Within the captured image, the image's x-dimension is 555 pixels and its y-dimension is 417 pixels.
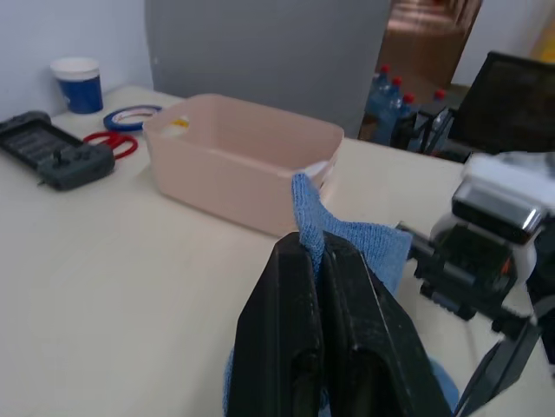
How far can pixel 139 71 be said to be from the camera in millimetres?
818

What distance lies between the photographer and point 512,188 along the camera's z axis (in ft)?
0.594

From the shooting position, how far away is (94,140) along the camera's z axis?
581mm

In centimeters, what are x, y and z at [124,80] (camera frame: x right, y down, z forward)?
(-35.5, -29.5, 78.9)

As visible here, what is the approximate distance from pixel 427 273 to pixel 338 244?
6.86 inches

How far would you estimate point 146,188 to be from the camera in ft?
1.606

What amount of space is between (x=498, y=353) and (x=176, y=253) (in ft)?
1.050

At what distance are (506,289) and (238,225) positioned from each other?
30.2cm

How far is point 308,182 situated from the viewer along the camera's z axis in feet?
0.368

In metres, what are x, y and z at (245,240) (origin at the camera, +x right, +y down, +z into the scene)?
(-0.039, 0.040, 0.420)

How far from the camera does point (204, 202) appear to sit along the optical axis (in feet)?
1.419

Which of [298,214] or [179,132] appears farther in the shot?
[179,132]

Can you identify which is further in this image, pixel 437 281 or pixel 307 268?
pixel 437 281

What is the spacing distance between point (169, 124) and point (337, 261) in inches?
18.84

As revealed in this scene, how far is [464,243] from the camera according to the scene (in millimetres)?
219

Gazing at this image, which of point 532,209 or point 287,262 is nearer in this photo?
point 287,262

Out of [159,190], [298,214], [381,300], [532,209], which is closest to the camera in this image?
[381,300]

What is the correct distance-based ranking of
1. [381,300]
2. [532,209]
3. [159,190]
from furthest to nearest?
[159,190] > [532,209] > [381,300]

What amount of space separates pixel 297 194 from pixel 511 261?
0.589ft

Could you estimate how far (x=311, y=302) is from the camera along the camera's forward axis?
0.063m

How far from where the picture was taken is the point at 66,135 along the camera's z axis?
51.2 cm

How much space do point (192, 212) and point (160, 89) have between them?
55.8 cm

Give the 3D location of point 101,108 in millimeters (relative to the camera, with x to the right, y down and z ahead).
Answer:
(-344, -194, 665)
